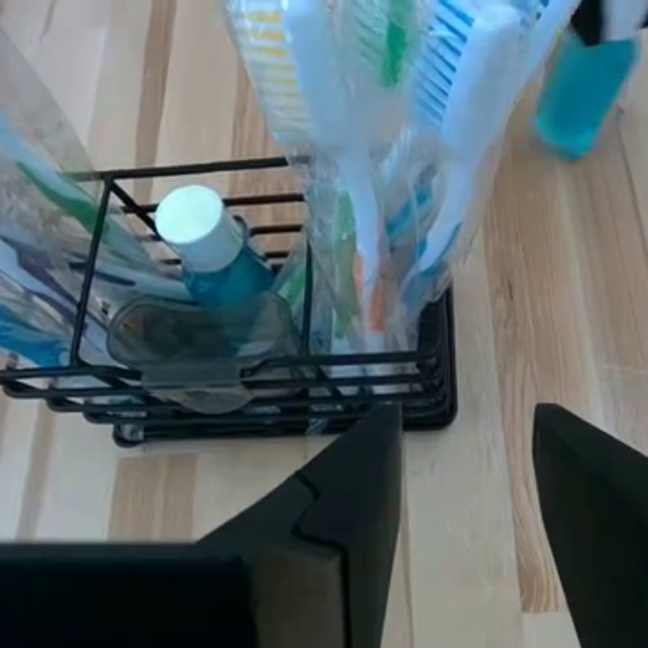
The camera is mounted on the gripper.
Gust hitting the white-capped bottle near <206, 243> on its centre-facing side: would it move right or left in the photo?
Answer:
left
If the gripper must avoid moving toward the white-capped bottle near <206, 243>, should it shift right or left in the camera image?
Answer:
right
